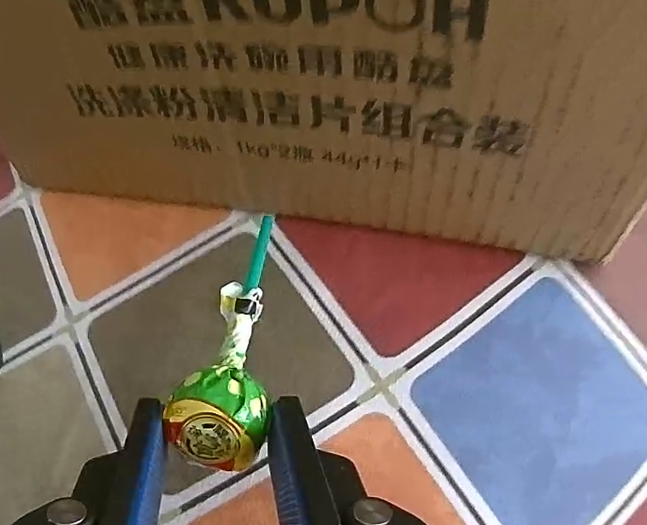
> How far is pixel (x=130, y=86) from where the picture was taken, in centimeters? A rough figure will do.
14
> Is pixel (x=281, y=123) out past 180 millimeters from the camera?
Nope
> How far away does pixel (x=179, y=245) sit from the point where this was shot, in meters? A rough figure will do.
0.18
